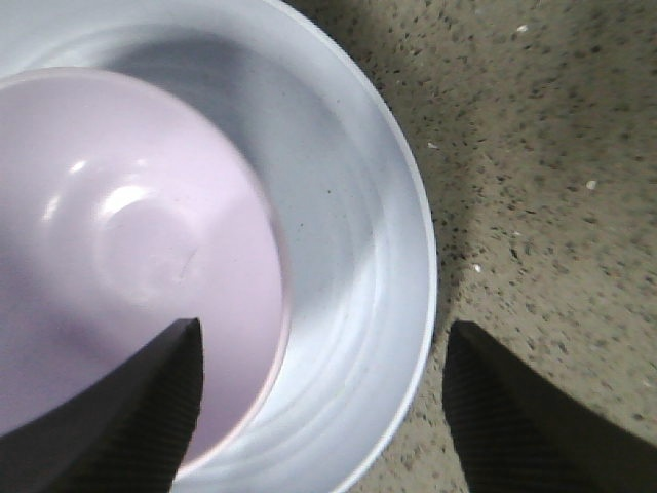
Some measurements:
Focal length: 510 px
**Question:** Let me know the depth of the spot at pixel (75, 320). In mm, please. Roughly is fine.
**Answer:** The spot at pixel (75, 320) sits 206 millimeters from the camera.

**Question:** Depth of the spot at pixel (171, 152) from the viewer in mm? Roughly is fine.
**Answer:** From the look of it, the spot at pixel (171, 152) is 195 millimeters from the camera.

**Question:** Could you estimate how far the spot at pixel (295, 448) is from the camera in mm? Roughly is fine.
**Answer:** The photo places the spot at pixel (295, 448) at a depth of 205 millimeters.

